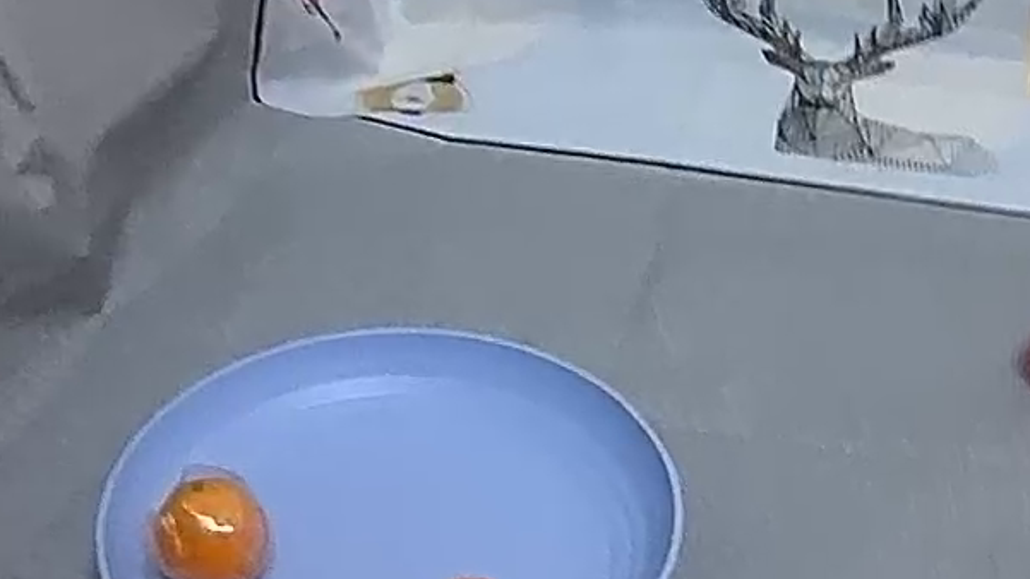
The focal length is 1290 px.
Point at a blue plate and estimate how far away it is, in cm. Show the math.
Location: (403, 465)
Edges: (96, 535), (679, 535)
Span in the image = 679 - 96 = 583 px
Physical span ≈ 19.3 cm
Distance = focal length · physical span / span in the image = 1290 · 19.3 / 583 = 42.7 cm
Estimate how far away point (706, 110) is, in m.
0.71
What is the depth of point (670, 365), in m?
0.53
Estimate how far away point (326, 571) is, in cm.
41.6
